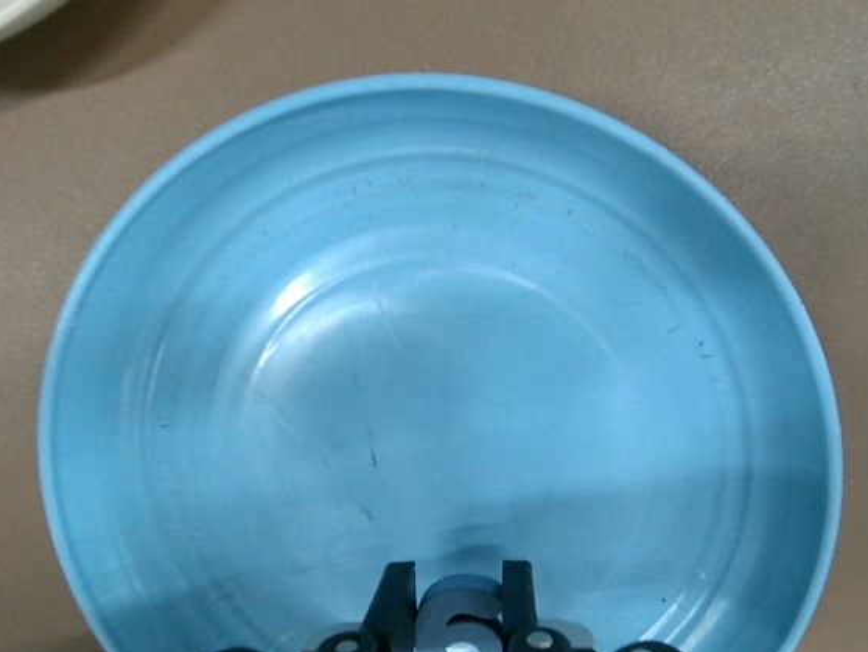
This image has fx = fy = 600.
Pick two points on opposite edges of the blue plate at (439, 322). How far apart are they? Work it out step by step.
True size ≈ 18.7 cm
Opposite edges: (46, 379), (831, 387)
Apparent size = √((831 − 46)² + (387 − 379)²) = 785 px
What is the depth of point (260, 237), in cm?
15.2
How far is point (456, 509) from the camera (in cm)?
17.0
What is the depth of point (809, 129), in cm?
14.9
